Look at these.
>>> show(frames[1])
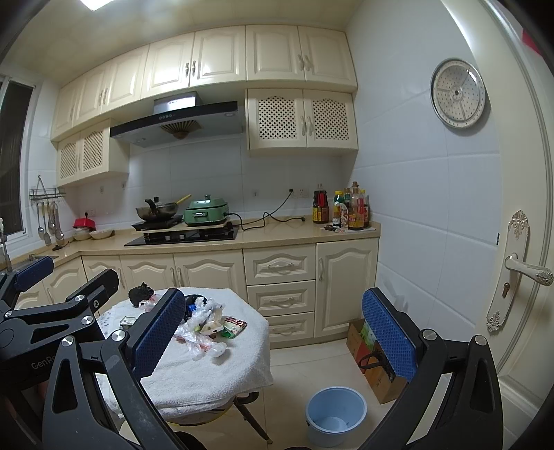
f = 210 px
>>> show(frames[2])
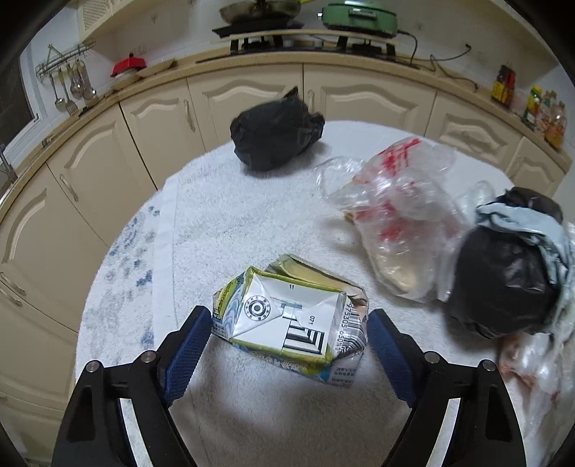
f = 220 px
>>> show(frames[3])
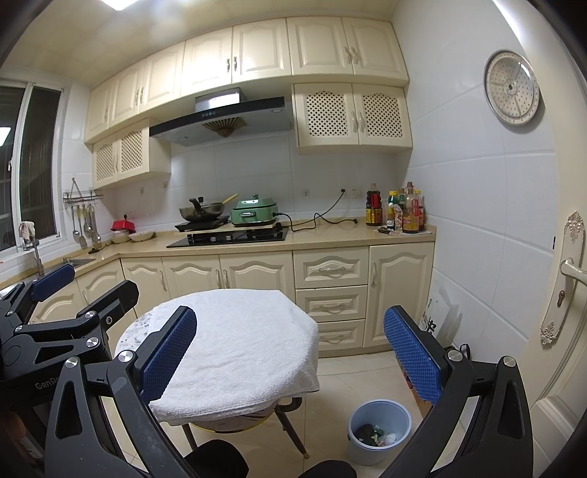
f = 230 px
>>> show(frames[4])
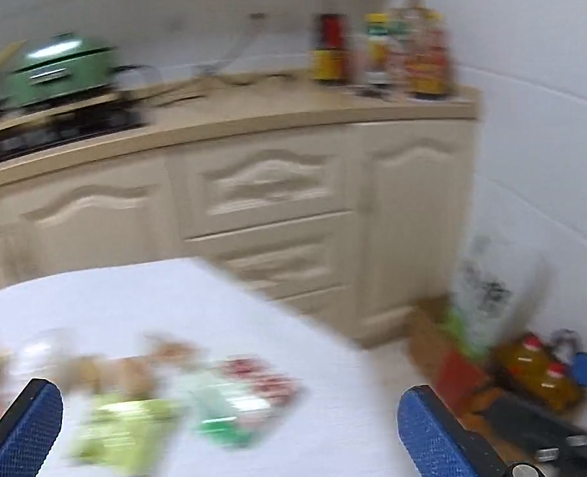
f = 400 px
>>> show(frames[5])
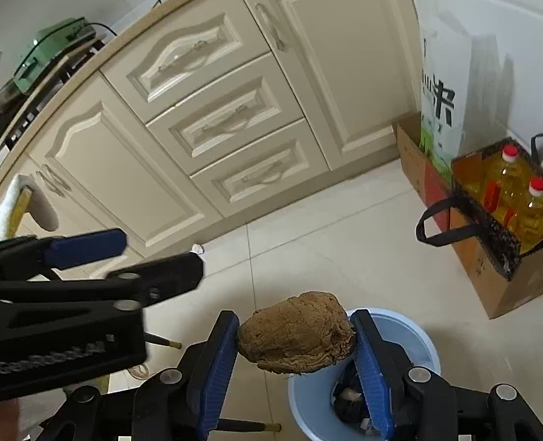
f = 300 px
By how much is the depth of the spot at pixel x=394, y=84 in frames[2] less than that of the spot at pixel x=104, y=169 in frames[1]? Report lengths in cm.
73.1cm.
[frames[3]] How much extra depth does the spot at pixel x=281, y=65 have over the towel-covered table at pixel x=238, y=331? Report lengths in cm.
51.4cm.
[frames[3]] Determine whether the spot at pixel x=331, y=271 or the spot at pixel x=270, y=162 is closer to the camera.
The spot at pixel x=331, y=271.
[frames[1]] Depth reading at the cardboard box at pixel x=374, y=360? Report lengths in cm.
82.2cm.
